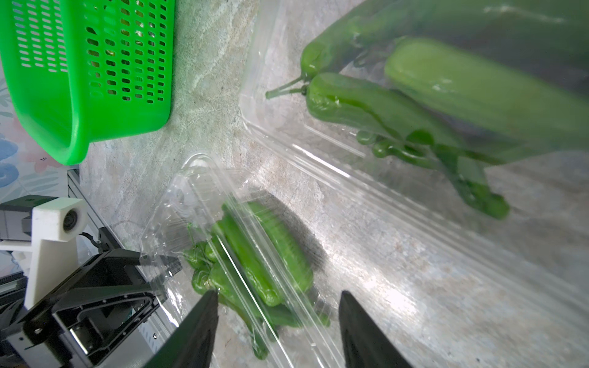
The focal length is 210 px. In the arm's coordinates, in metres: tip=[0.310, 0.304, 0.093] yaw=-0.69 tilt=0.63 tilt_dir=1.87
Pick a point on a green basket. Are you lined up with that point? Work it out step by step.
Green basket: at (86, 52)
Going straight down, the gripper lands at: (336, 240)
Error right in the image ~ -0.166 m
Error up in the image ~ 0.132 m
Image right, in the arm's axes = (cos(yaw), sin(yaw)) = (cos(-0.69), sin(-0.69)) = (0.771, -0.637)
Image up, in the arm's axes = (-sin(yaw), cos(yaw)) = (0.637, 0.771)
Move = error right * image right + error up * image up = -0.166 * (0.771, -0.637) + 0.132 * (0.637, 0.771) = (-0.044, 0.208) m
Target = tip + move = (0.310, 0.304) + (-0.044, 0.208) = (0.266, 0.512) m
Distance to move = sqrt((-0.044)**2 + 0.208**2) = 0.213 m
Lined up (within 0.02 m)? 0.213 >= 0.02, so no
